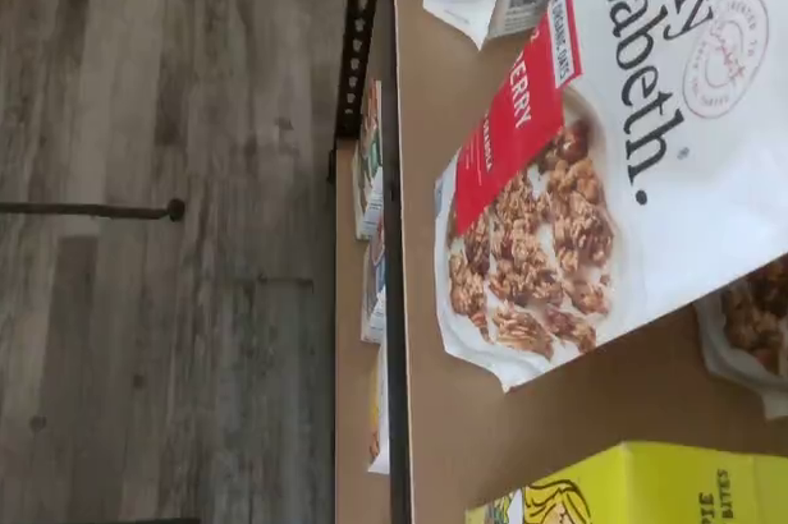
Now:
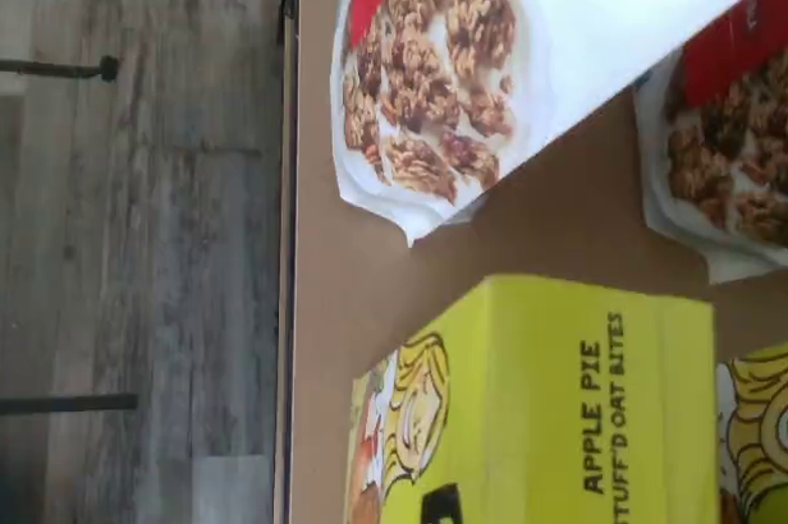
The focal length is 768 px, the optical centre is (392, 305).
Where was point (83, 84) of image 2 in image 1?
[152, 225]
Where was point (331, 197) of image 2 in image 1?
[434, 349]
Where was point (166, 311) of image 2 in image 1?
[227, 435]
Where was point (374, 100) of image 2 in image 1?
[482, 278]
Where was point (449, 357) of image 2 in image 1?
[588, 502]
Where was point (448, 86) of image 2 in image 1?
[553, 275]
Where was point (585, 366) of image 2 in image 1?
[703, 512]
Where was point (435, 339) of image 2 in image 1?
[568, 485]
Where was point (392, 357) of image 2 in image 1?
[515, 495]
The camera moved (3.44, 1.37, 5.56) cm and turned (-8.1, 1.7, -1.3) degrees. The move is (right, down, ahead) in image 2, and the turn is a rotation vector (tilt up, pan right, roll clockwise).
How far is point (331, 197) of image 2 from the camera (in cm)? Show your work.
Match in image 1: (434, 349)
Lens distortion: small
With the camera's turn undone = (434, 349) rotated by (8.1, -1.7, 1.3) degrees = (411, 241)
Disparity in x = 411 - 331 = 80 px
Pixels from centre = 411 - 392 = 19 px
Depth = (focal length * move right - pixels from centre * move ahead) / disparity = (768 * 3.44 - 19 * 5.56) / 80 = (2641.92 - 105.64) / 80 = 2536.28 / 80 = 31.7 cm
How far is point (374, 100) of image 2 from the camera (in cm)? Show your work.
Match in image 1: (482, 278)
Lens distortion: small
With the camera's turn undone = (482, 278) rotated by (8.1, -1.7, 1.3) degrees = (462, 170)
Disparity in x = 462 - 374 = 88 px
Pixels from centre = 462 - 392 = 70 px
Depth = (focal length * move right - pixels from centre * move ahead) / disparity = (768 * 3.44 - 70 * 5.56) / 88 = (2641.92 - 389.2) / 88 = 2252.72 / 88 = 25.6 cm
